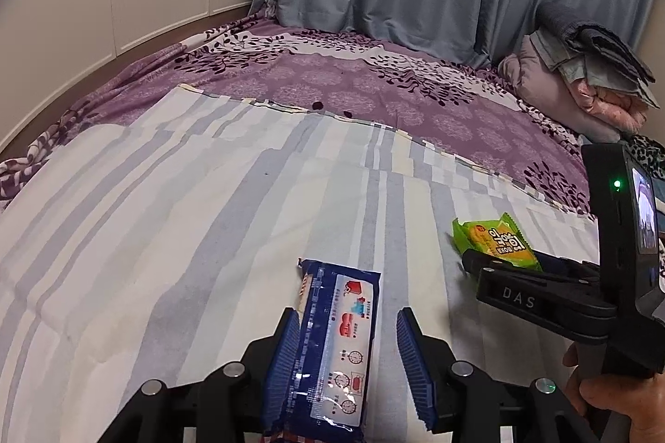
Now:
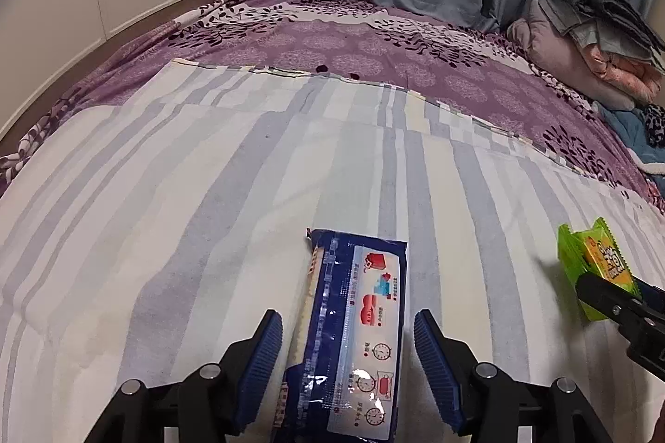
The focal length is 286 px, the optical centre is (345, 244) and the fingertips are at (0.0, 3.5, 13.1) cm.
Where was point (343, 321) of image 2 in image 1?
[326, 332]
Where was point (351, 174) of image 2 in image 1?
[338, 213]
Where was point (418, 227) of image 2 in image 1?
[393, 260]
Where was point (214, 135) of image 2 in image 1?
[220, 168]
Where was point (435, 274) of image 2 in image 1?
[405, 299]
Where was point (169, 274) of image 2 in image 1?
[183, 287]
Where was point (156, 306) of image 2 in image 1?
[170, 313]
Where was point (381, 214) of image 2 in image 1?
[361, 248]
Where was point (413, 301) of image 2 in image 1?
[385, 319]
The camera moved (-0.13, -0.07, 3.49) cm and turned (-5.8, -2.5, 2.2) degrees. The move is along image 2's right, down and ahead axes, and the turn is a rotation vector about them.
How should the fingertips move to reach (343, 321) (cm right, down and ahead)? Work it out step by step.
Match in image 1: (326, 332)
Lens distortion: too large to triangulate
Depth by eye ≈ 11.4 cm
Right of the camera = (x − centre x) × depth / focal length = (343 − 345) × 11.4 / 286 = -0.1 cm
Down from the camera = (y − centre y) × depth / focal length = (321 − 244) × 11.4 / 286 = 3.1 cm
Offset = (right, down, depth) − fingertips = (-0.1, 3.1, 11.4) − (0.0, 3.5, 13.1) = (-0.1, -0.4, -1.7) cm
Would closing now pinch that exact spot? yes
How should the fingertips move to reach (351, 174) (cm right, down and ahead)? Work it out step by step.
Match in image 1: (338, 213)
Lens distortion: small
Without the rotation = (338, 213) rotated by (5.8, 2.5, -2.2) degrees = (349, 183)
Parallax in y = 183 − 174 = 9 px, too small to triangulate
Depth by eye ≈ 20.8 cm
Right of the camera = (x − centre x) × depth / focal length = (351 − 345) × 20.8 / 286 = 0.4 cm
Down from the camera = (y − centre y) × depth / focal length = (174 − 244) × 20.8 / 286 = -5.1 cm
Offset = (right, down, depth) − fingertips = (0.4, -5.1, 20.8) − (0.0, 3.5, 13.1) = (0.4, -8.6, 7.7) cm
Would closing now pinch that exact spot? no
